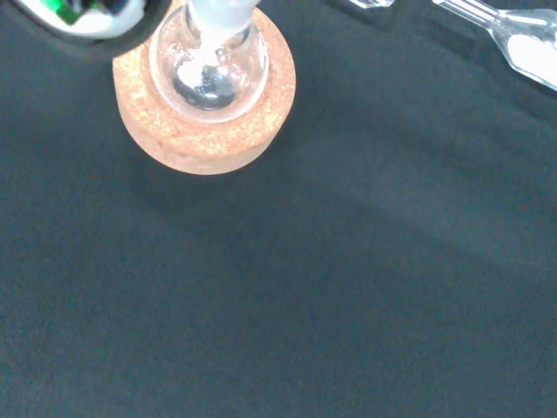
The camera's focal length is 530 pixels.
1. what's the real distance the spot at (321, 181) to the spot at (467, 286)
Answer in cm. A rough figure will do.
9 cm.
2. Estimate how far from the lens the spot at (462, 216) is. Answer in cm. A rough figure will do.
28 cm.
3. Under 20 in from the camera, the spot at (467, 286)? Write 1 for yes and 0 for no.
1
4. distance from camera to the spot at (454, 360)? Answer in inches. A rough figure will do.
10 in.
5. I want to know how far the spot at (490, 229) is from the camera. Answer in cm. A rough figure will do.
28 cm.
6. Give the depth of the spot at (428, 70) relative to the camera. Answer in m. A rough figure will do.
0.29 m.
